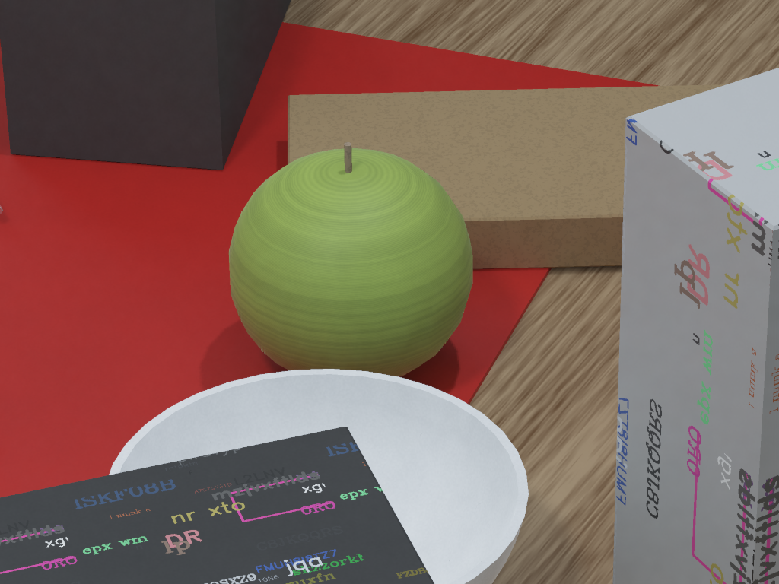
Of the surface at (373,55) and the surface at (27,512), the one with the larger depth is the surface at (373,55).
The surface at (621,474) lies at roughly 98 centimeters from the camera.
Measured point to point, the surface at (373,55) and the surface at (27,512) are 59 centimeters apart.
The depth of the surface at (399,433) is 106 centimeters.
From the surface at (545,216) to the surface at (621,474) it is 22 centimeters.
